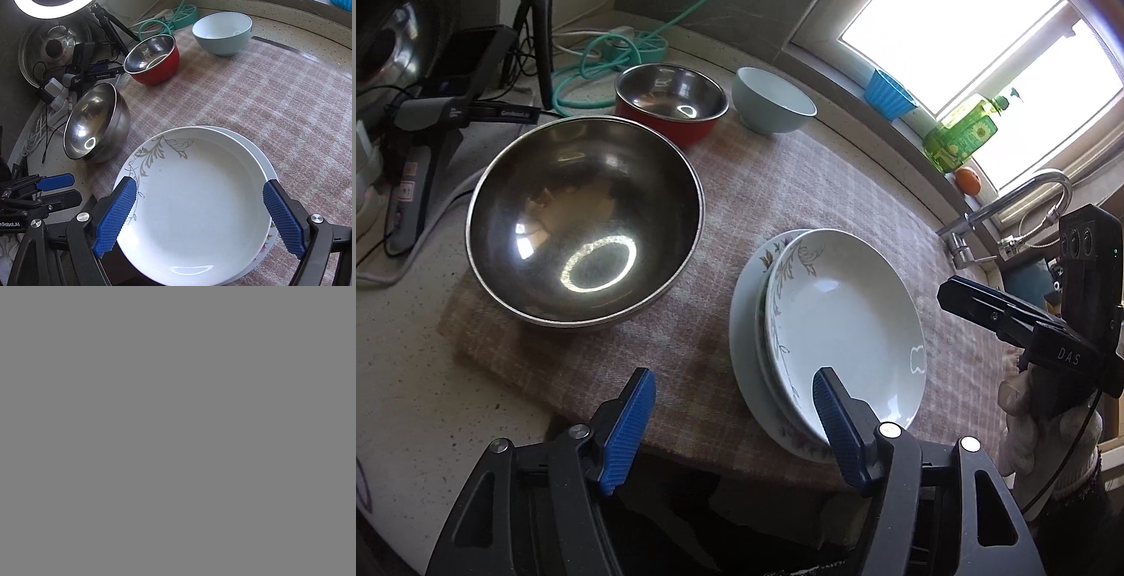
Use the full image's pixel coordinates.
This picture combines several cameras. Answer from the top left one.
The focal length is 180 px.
Quick check: how far is the checked cloth located at (316, 121) from the surface at (302, 134)?

The distance is about 31 mm.

checking depth order, the surface at (295, 204) or the vine-patterned plate located at (194, 204) nearer the camera?

The surface at (295, 204) is closer.

what is distance between the surface at (230, 192) and the vine-patterned plate located at (194, 204)

Around 44 mm.

Tell which is farther away: the surface at (290, 45) or the checked cloth located at (316, 121).

The surface at (290, 45) is farther.

Compare the depth of the surface at (302, 134) and the surface at (324, 29); which is closer to the camera?

Should be the surface at (302, 134).

